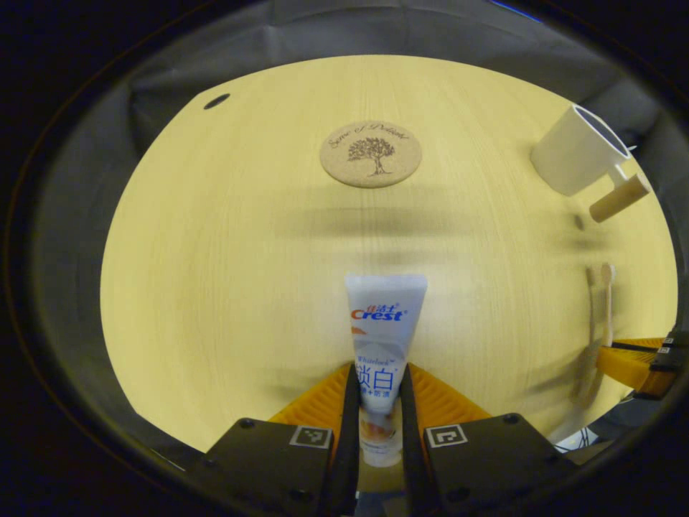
distance camera pixel (266, 423)
Answer in inches. A rough figure will do.
3 inches
What's the distance from my viewpoint to pixel (300, 418)?
A) 6 inches
B) 3 inches
B)
Does pixel (534, 319) sit beyond the 4 inches mark from the camera?
A) No
B) Yes
B)
